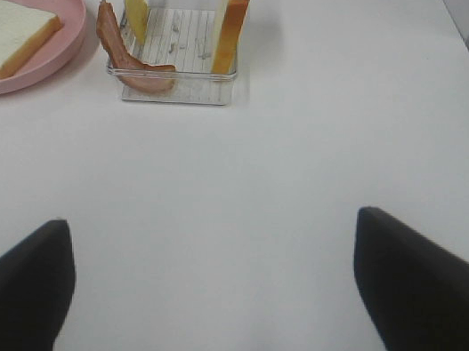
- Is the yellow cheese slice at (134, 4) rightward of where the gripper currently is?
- no
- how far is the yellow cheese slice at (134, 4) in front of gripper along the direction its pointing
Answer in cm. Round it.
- approx. 44 cm
